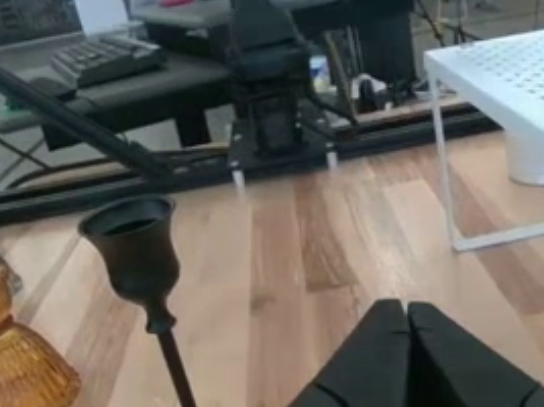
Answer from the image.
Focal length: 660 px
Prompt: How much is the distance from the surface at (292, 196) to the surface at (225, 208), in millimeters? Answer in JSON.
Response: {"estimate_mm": 69}

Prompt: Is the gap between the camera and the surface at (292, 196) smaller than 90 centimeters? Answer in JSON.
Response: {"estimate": true}

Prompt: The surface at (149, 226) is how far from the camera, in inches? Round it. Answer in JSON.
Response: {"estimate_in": 8}

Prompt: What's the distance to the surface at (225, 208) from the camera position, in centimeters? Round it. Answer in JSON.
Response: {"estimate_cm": 68}

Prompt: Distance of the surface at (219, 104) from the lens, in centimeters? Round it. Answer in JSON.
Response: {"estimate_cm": 111}

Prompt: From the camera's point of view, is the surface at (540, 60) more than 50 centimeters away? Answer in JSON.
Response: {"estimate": false}

